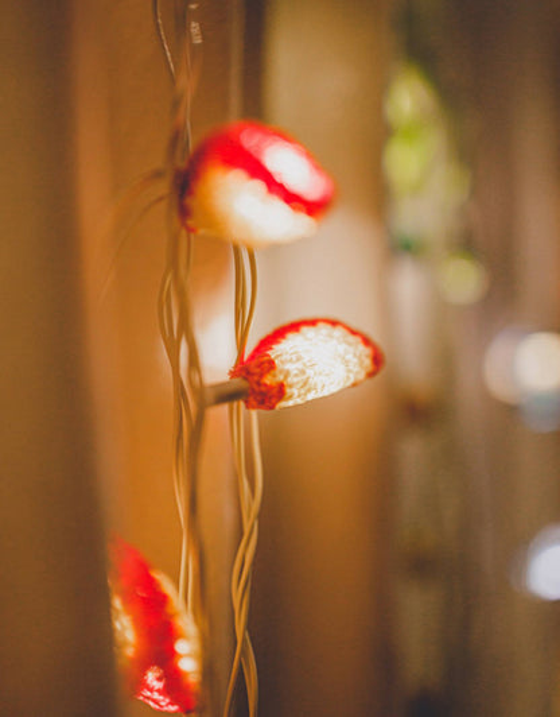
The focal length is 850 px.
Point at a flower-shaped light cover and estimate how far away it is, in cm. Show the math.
Pixel: (152, 634)
Opposite edges: (119, 538), (179, 712)
Apparent size = √((179 − 119)² + (712 − 538)²) = 184 px
Actual size ≈ 4.2 cm
Distance from the camera = focal length × actual size / apparent size = 850 × 4.2 / 184 = 19.4 cm
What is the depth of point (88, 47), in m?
0.188
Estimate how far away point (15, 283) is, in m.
0.184
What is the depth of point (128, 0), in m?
0.197
